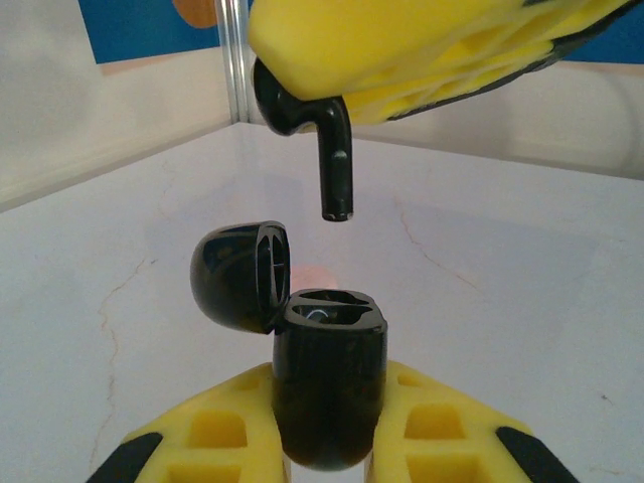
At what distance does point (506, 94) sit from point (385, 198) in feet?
0.918

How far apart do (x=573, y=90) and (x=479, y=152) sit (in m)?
0.144

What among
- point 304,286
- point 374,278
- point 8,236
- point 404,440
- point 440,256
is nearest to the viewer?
point 404,440

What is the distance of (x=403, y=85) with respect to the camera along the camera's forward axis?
6.6 cm

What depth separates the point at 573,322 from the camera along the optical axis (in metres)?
0.276

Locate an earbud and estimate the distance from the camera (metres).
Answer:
(334,162), 0.068 metres

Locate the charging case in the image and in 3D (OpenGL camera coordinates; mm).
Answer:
(328, 392), at (1, -25, -64)

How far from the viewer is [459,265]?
337mm

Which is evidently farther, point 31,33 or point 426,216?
point 31,33

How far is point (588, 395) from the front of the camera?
8.84 inches

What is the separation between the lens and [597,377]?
235 mm

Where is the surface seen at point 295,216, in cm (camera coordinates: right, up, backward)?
(-2.9, 2.4, -41.7)

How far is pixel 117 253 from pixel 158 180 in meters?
0.169

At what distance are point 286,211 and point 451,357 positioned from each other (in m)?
0.238

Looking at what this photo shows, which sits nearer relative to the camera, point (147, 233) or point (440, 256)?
point (440, 256)

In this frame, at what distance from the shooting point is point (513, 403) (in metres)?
0.222

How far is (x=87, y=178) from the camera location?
1.766 ft

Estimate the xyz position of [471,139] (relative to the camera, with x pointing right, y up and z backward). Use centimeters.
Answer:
(23.2, 15.6, -61.7)

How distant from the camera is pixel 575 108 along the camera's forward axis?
1.768 feet
